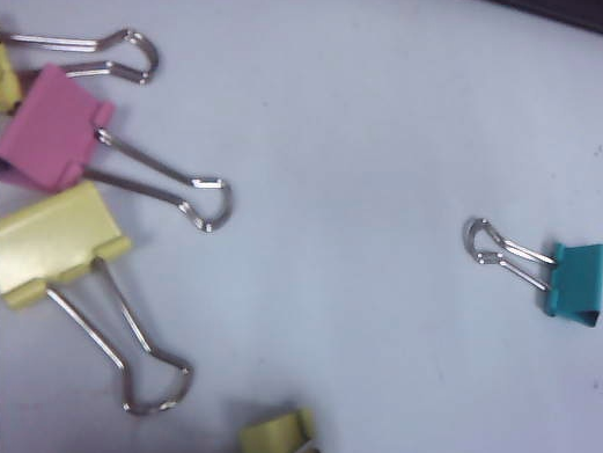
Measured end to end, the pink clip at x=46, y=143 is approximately 2.5 cm.
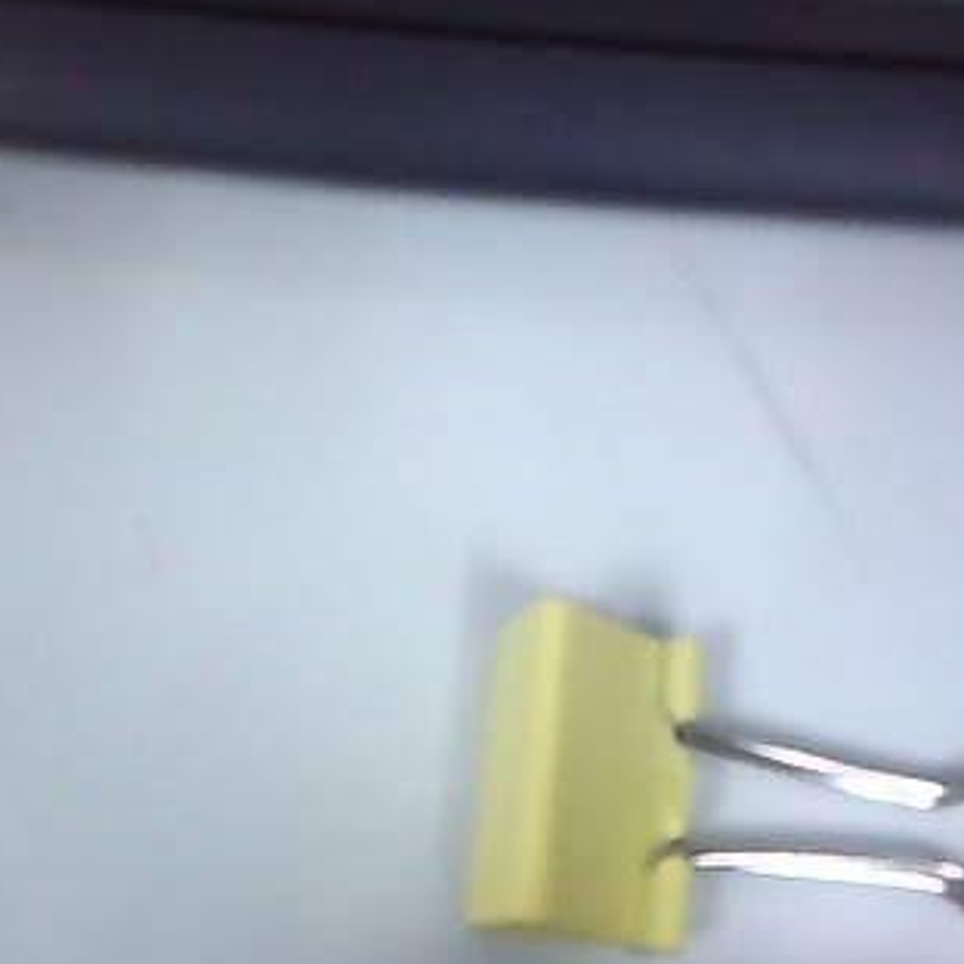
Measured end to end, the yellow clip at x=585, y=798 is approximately 2.4 cm.
